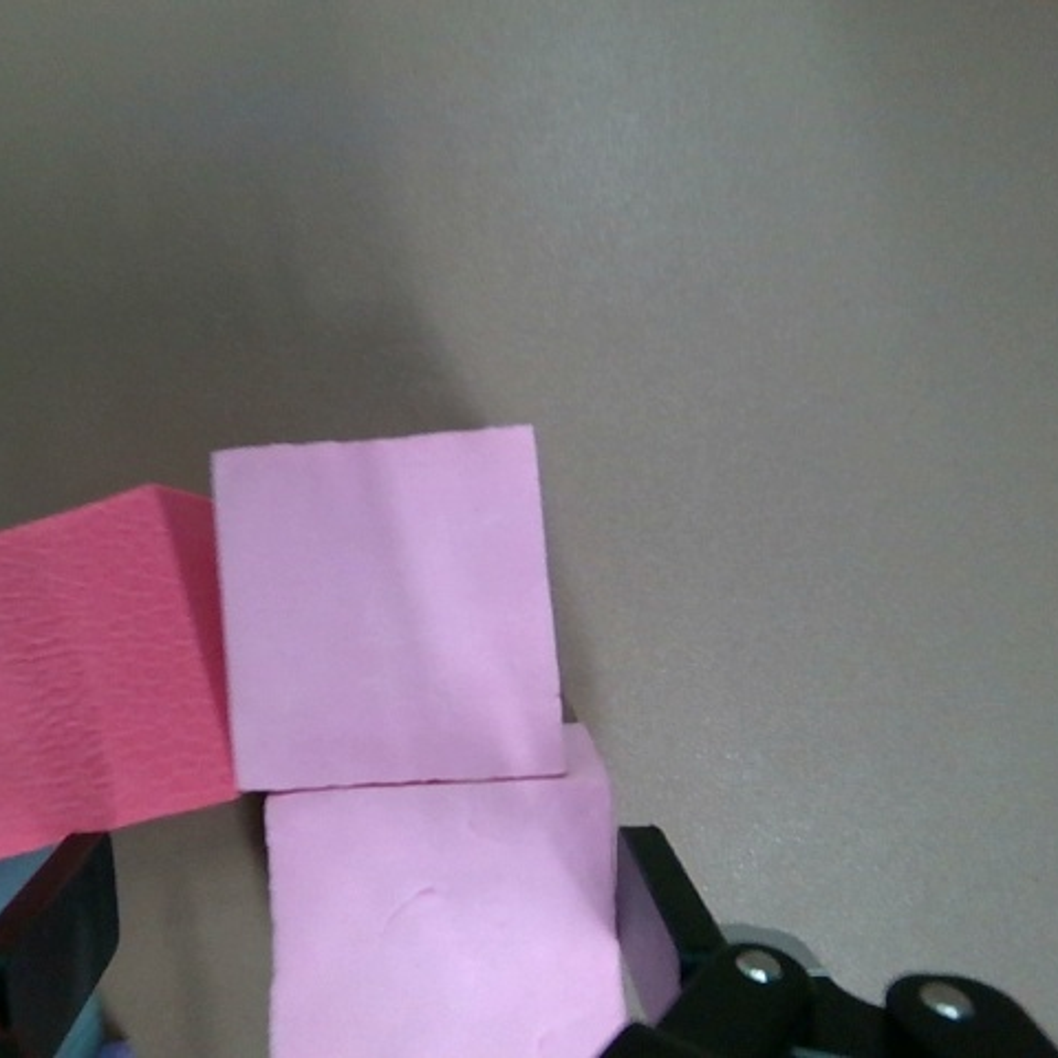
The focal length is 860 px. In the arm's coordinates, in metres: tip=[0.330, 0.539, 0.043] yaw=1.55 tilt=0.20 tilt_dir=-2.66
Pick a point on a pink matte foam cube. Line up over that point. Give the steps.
Pink matte foam cube: pixel (446, 909)
Going straight down, the gripper lands at: (367, 842)
Offset right in the image ≈ 0.016 m
Offset up in the image ≈ -0.007 m
Image right, in the arm's axes = (cos(yaw), sin(yaw)) = (cos(1.55), sin(1.55)) = (0.021, 1.000)
Image up, in the arm's axes = (-sin(yaw), cos(yaw)) = (-1.000, 0.021)
Move = offset right × image right + offset up × image up = 0.016 × (0.021, 1.000) + (-0.007) × (-1.000, 0.021) = (0.007, 0.016) m
Goal = tip + move = (0.330, 0.539) + (0.007, 0.016) = (0.337, 0.555) m
Distance to move = √(0.007² + 0.016²) = 0.017 m
Lined up before the move (within 0.02 m)? 0.017 < 0.02, so yes
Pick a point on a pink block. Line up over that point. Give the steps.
Pink block: pixel (54, 644)
Going straight down, the gripper lands at: (367, 842)
Offset right in the image ≈ -0.056 m
Offset up in the image ≈ 0.039 m
Image right, in the arm's axes = (cos(yaw), sin(yaw)) = (cos(1.55), sin(1.55)) = (0.021, 1.000)
Image up, in the arm's axes = (-sin(yaw), cos(yaw)) = (-1.000, 0.021)
Move = offset right × image right + offset up × image up = -0.056 × (0.021, 1.000) + 0.039 × (-1.000, 0.021) = (-0.040, -0.055) m
Goal = tip + move = (0.330, 0.539) + (-0.040, -0.055) = (0.290, 0.484) m
Distance to move = √((-0.040)² + (-0.055)²) = 0.068 m
Lined up before the move (within 0.02 m)? 0.068 ≥ 0.02, so no
